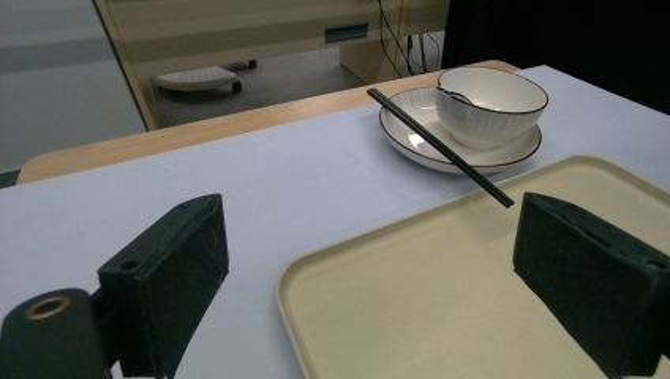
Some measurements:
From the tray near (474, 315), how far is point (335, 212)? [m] They're about 0.146 m apart.
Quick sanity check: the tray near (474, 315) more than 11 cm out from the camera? Yes
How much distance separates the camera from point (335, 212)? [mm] Estimated at 326 mm.
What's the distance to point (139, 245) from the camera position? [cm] Looks like 6.9 cm.
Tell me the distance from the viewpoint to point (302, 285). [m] I'd estimate 0.260 m.
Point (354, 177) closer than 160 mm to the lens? No
